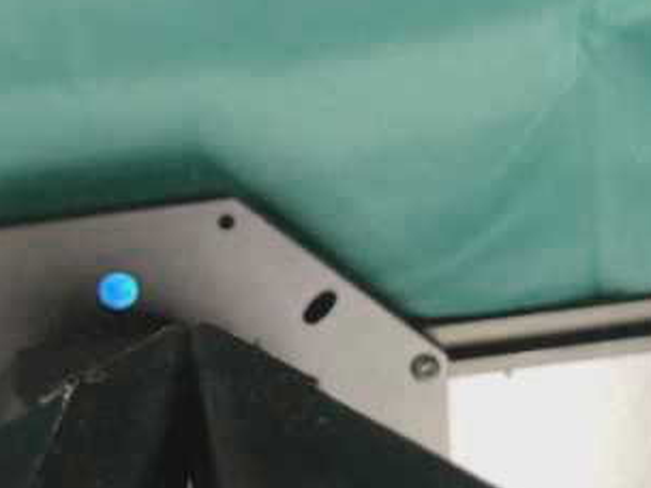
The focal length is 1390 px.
Input: Compute the depth of the spot at pixel (135, 95) in camera coordinates. [meters]
Output: 0.254m.
Input: Tell me how far into the scene the spot at pixel (459, 26) sits, measured from the camera. [meters]
Output: 0.258m.
Input: Is the spot at pixel (116, 140) in front of the spot at pixel (525, 332), as seen from the camera?
Output: Yep.
Input: Please compute the straight-line distance between the spot at pixel (135, 95) and the spot at pixel (116, 140). [meters]
Output: 0.009m.
Input: is the spot at pixel (313, 332) closer than 0.7m to the camera
Output: Yep.
